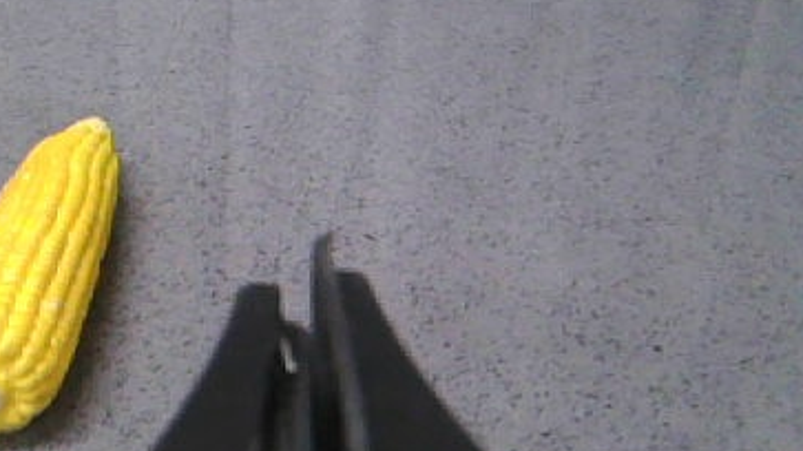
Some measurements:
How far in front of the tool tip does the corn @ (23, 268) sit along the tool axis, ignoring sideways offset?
About 228 millimeters along the axis.
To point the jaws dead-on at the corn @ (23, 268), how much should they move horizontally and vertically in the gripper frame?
Move 95 millimeters to the left and 126 millimeters down.
